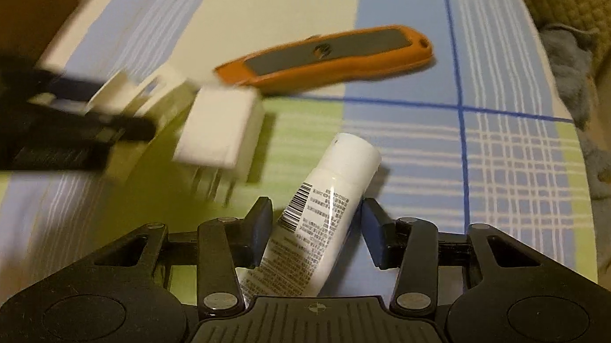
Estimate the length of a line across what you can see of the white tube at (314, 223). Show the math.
Real size ≈ 2.8 cm
Edges: (286, 206), (344, 241)
Apparent size = √((344 - 286)² + (241 - 206)²) = 68 px
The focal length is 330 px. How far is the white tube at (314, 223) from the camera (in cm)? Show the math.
Depth = focal length · real size / apparent size = 330 · 2.8 / 68 = 13.6 cm
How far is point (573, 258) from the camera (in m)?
0.137
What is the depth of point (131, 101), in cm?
19.3
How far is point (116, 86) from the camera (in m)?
0.197
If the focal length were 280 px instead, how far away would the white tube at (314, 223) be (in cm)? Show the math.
Depth = focal length · real size / apparent size = 280 · 2.8 / 68 = 11.5 cm
